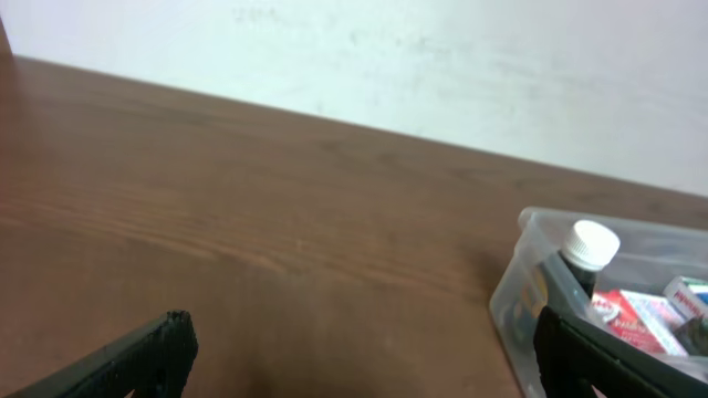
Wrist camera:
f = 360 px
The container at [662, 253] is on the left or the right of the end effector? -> right
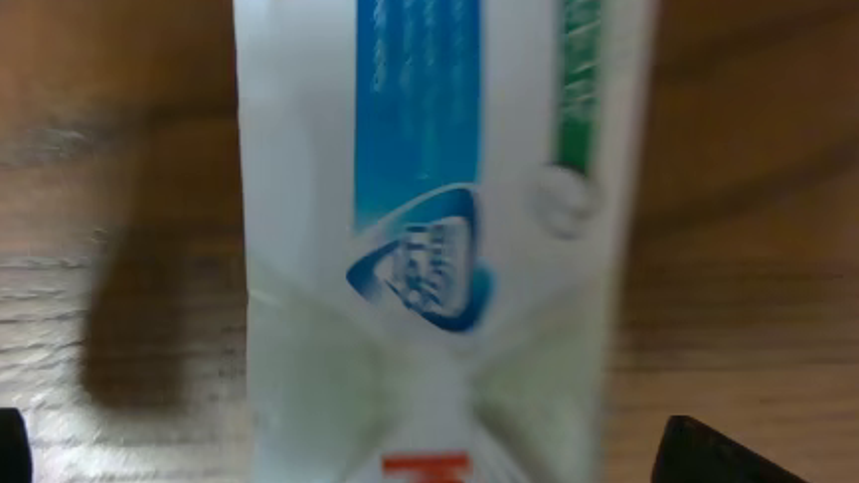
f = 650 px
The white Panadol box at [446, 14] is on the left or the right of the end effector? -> right
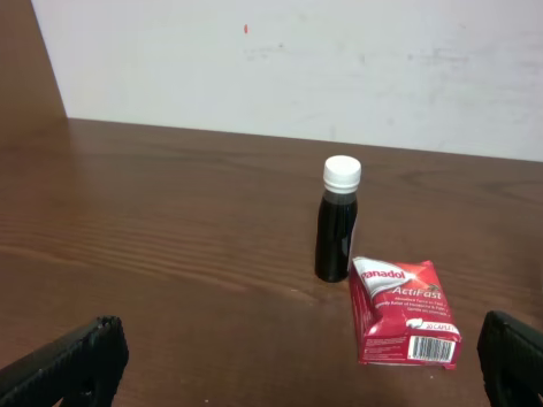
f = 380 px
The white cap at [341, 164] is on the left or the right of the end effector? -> right
